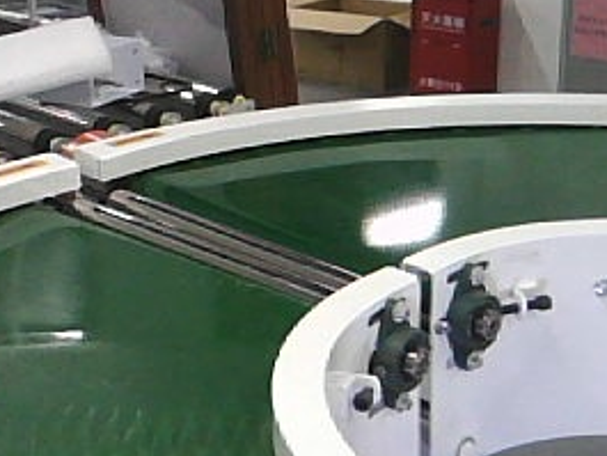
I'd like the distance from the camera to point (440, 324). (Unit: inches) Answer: 41.1 in
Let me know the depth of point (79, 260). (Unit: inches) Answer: 45.3 in
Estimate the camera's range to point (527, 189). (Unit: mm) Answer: 1355 mm
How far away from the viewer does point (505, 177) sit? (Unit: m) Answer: 1.393 m
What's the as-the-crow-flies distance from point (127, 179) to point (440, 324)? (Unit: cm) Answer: 50.7 cm
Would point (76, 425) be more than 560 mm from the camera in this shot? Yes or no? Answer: Yes
